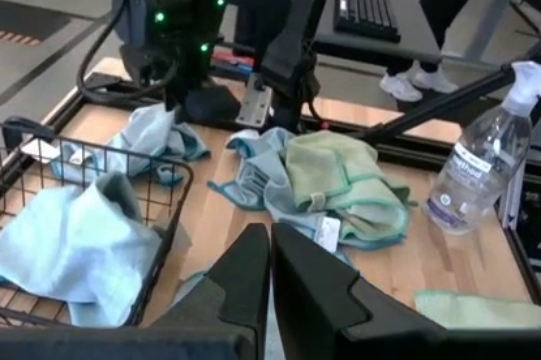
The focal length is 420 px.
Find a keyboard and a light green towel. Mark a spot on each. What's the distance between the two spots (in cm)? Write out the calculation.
Keyboard: pixel (365, 18), depth ≈ 101.6 cm
Light green towel: pixel (342, 184), depth ≈ 60.6 cm
Offset across the image ≈ 41.7 cm
Depth offset = 101.6 - 60.6 = 41.0 cm
Straight-line distance = √(offset across the image² + depth offset²) = √(41.7² + 41.0²) = 58.5 cm
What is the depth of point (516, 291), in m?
0.56
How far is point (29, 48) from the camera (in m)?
2.77
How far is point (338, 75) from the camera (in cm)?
286.3
